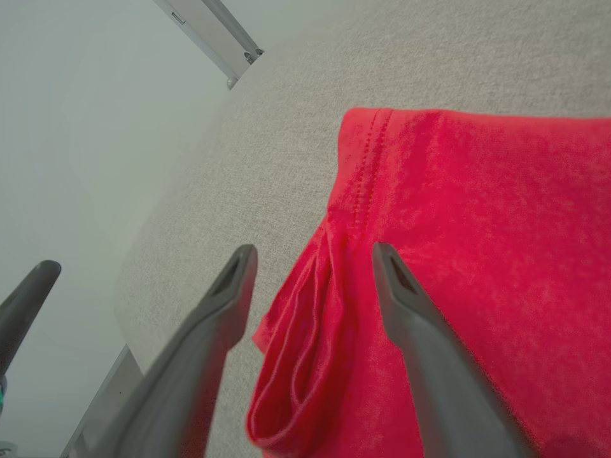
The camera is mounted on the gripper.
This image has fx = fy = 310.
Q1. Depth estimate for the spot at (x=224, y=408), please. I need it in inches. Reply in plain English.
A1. About 7.3 inches.

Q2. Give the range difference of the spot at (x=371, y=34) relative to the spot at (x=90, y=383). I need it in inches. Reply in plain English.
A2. -21.1 inches.

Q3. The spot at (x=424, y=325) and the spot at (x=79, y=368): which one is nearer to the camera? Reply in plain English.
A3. The spot at (x=424, y=325) is closer to the camera.

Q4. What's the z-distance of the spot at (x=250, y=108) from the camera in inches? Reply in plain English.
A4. That's 14.8 inches.

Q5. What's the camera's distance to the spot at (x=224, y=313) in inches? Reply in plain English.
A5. 3.1 inches.

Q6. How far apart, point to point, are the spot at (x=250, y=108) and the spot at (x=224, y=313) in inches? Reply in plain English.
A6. ~13.5 inches

